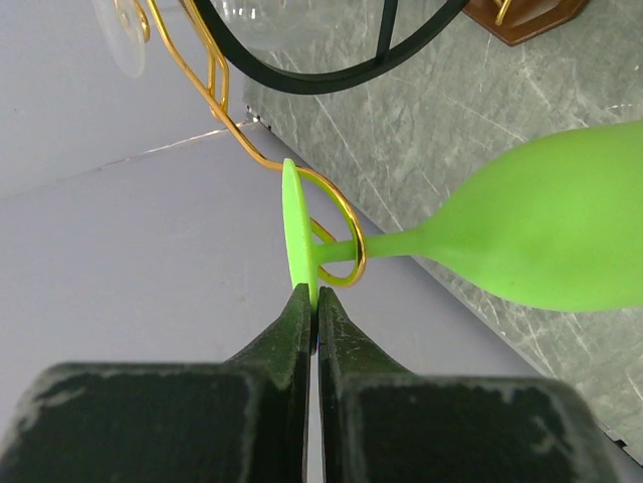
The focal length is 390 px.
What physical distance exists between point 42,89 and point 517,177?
1.591 ft

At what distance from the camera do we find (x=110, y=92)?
473mm

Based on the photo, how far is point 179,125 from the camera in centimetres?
57.5

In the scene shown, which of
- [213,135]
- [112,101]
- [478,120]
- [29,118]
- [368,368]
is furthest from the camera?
[213,135]

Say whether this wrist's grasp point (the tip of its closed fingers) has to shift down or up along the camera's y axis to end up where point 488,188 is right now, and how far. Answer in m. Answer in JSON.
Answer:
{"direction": "up", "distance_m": 0.040}

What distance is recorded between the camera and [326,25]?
44.5cm

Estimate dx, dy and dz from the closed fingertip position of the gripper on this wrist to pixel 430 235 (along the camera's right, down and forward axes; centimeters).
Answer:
(4.3, -2.2, 0.8)

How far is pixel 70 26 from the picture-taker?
404mm

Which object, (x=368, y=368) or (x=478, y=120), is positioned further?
(x=478, y=120)

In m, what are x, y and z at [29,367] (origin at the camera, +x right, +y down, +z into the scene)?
(-0.261, 0.111, 0.349)

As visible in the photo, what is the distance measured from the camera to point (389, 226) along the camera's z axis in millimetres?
506

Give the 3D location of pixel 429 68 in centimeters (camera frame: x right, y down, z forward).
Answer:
(10.5, -16.9, 37.8)

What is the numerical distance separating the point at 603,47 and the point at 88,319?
49.5 cm

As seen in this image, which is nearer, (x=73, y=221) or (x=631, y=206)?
(x=631, y=206)

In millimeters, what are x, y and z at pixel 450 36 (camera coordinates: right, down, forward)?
(117, -186, 351)

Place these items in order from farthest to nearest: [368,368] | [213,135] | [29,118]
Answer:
[213,135]
[29,118]
[368,368]

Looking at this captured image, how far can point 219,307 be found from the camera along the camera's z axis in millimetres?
428

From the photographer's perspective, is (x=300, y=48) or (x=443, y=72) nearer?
(x=443, y=72)

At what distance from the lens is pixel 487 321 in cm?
46.5

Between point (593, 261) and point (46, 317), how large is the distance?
0.443 m

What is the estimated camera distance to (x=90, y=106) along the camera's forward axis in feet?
1.534

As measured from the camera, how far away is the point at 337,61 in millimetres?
458

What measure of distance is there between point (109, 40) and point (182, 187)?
278 millimetres

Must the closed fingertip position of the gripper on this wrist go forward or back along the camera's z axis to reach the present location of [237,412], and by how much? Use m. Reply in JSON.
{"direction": "back", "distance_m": 0.116}

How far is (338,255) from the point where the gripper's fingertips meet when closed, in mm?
16

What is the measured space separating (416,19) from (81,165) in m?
0.437

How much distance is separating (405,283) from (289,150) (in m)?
0.281
